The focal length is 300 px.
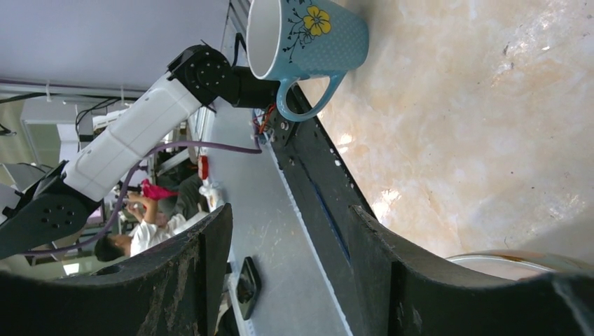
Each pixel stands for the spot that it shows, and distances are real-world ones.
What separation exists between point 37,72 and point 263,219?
568mm

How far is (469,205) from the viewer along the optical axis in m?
0.220

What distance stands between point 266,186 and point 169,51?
1.363ft

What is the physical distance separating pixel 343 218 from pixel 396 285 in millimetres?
276

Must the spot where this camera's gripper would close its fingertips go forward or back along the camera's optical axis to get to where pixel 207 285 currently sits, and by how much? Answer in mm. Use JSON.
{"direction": "back", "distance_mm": 43}

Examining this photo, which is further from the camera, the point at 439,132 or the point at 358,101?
the point at 358,101

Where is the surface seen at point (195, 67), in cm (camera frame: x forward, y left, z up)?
(39.0, 13.2, 13.3)

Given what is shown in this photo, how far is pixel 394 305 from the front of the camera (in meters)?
0.079

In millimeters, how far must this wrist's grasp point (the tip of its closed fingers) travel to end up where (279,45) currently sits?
155

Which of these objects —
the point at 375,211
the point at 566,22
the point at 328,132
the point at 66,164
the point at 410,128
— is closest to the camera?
the point at 566,22

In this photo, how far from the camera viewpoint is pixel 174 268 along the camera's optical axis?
7.8cm

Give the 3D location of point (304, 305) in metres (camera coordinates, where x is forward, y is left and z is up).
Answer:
(0.440, -0.010, -0.197)

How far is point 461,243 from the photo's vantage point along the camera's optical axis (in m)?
0.227

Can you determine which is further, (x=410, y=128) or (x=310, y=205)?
(x=310, y=205)

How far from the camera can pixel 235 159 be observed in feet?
2.238

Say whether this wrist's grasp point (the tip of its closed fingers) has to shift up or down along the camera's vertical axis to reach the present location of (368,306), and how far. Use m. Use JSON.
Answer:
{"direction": "down", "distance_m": 0.027}

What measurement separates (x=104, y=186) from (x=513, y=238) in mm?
449

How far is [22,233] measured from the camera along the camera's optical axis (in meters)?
0.363

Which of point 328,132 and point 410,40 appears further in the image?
point 328,132

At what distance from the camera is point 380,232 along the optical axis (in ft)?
0.353

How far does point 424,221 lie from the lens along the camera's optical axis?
256 millimetres

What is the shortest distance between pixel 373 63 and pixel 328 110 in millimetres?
87

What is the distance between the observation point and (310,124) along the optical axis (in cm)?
40.4

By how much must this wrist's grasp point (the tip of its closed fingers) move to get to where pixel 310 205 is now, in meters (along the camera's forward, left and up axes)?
(0.258, -0.022, -0.027)

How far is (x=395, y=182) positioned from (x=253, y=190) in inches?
14.13

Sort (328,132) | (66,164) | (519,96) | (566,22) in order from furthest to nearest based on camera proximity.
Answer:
(66,164), (328,132), (519,96), (566,22)

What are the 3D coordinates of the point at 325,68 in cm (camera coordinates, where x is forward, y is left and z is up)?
(28.6, -2.7, 9.6)
